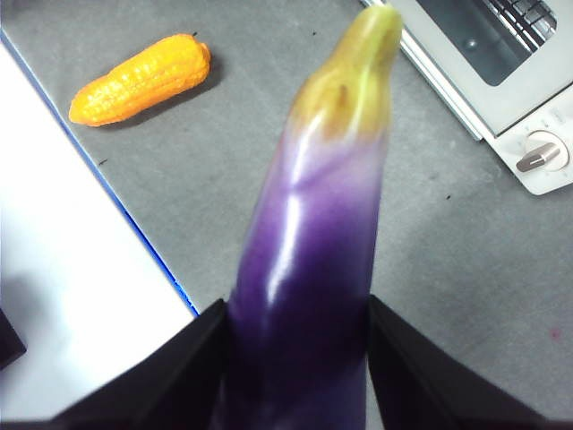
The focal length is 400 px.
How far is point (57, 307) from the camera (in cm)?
35.0
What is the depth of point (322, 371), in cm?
10.1
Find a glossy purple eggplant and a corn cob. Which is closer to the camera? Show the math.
Glossy purple eggplant: pixel (313, 225), depth ≈ 9.8 cm
Corn cob: pixel (144, 80), depth ≈ 35.9 cm
Compare the depths: 9.8 < 35.9
Closer to the camera: glossy purple eggplant
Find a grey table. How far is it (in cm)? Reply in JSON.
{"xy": [448, 225], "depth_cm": 39.1}
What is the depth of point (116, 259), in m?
0.36
